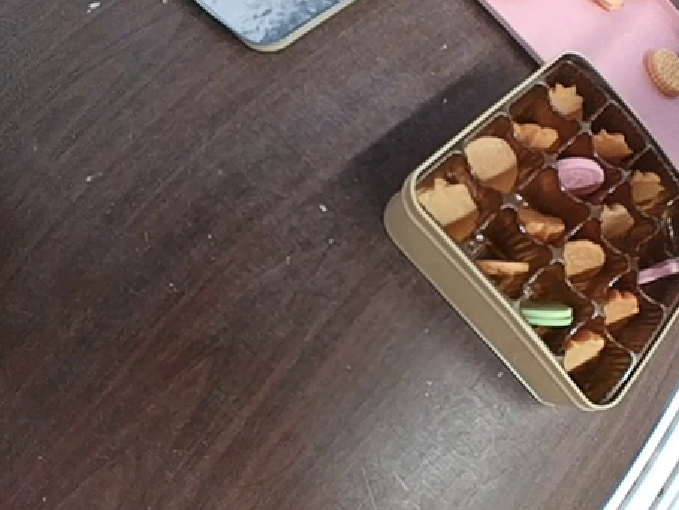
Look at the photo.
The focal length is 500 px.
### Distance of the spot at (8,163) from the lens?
28.9 centimetres.

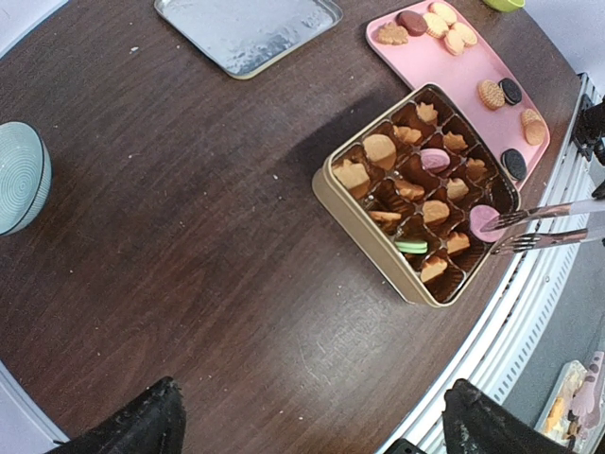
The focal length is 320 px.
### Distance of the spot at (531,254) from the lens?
38.6 centimetres.

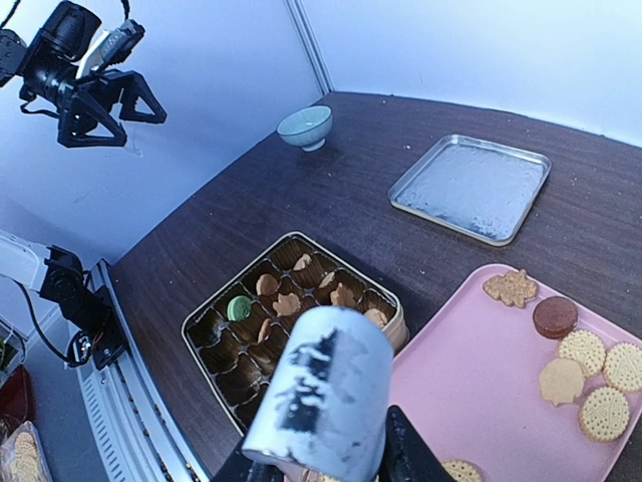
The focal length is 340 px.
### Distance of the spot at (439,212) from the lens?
42.1 centimetres.

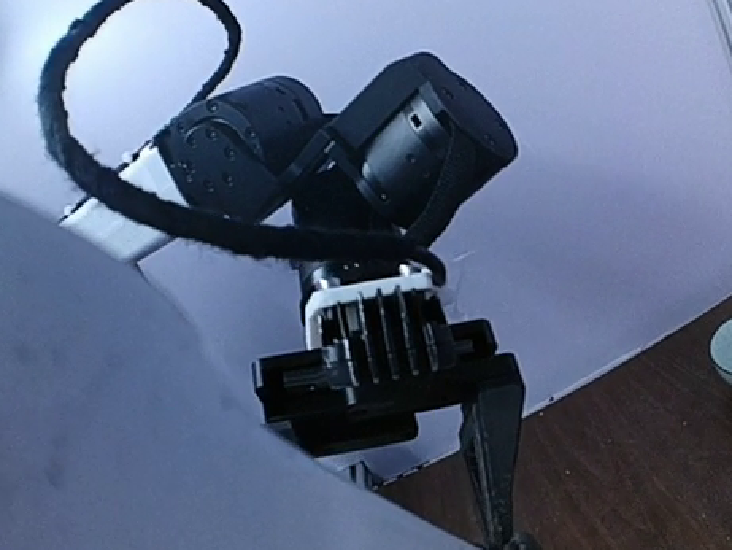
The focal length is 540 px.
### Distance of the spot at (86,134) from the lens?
57.8 centimetres.

